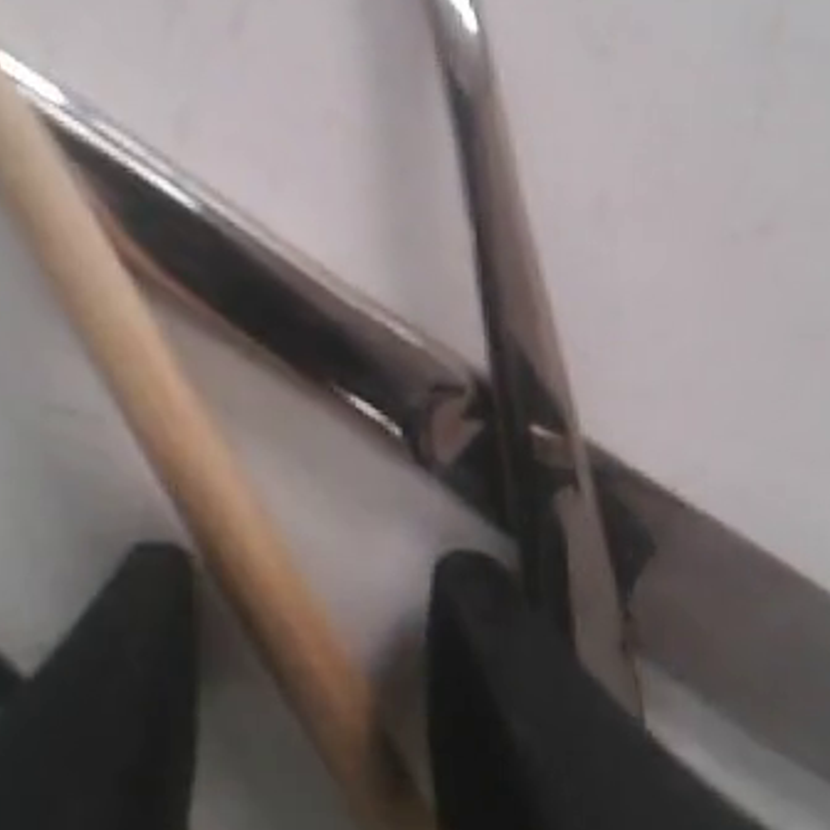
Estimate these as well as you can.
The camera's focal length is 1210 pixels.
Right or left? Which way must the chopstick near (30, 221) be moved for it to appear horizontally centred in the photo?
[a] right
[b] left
a
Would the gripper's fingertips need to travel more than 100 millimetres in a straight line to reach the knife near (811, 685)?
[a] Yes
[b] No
b
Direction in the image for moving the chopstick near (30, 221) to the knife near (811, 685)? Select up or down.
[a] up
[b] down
b
